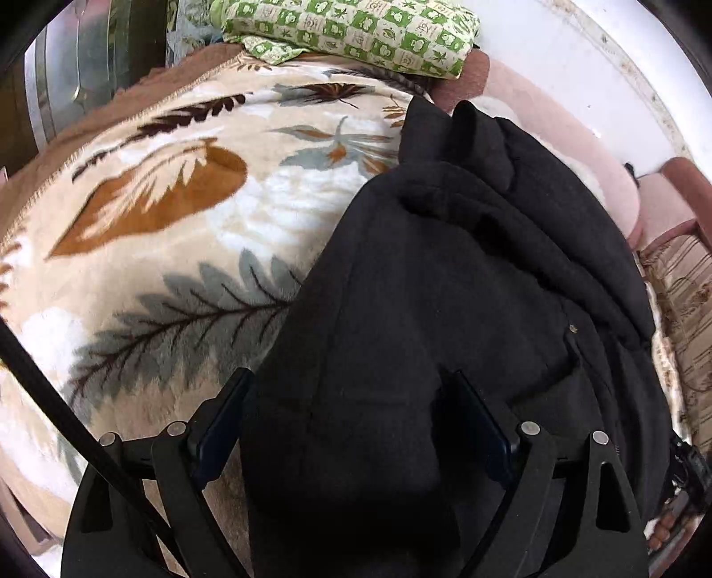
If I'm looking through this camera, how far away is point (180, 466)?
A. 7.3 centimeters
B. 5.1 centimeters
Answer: B
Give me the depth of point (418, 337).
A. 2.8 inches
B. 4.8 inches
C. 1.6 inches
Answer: B
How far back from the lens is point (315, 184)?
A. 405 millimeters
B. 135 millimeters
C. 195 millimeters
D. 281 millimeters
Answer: C
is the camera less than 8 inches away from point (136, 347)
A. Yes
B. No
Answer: A
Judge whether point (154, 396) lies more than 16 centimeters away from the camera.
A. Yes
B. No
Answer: B
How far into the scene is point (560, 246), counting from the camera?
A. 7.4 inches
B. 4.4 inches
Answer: A
